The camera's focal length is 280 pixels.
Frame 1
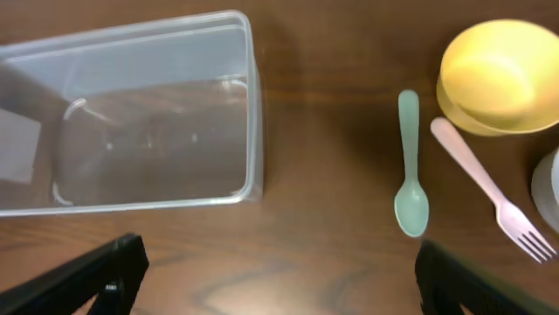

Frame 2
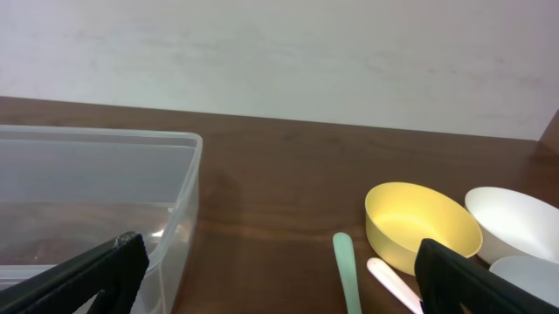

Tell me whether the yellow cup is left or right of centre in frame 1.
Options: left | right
right
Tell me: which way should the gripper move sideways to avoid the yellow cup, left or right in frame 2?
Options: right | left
left
